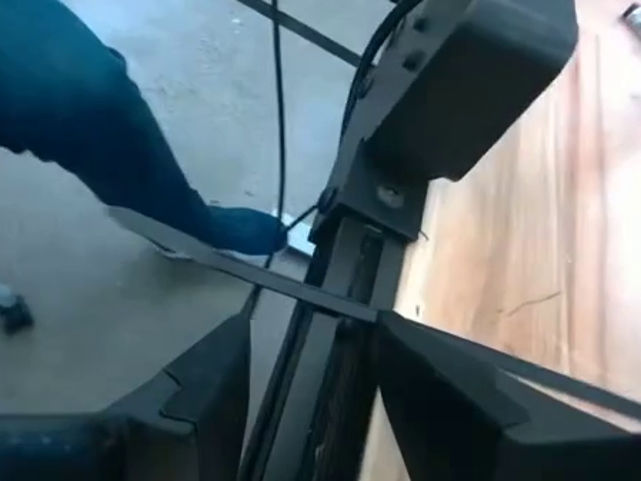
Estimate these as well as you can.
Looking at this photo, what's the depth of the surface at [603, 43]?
23.4 cm

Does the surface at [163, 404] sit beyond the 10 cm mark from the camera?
Nope

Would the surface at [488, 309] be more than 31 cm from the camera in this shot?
Nope

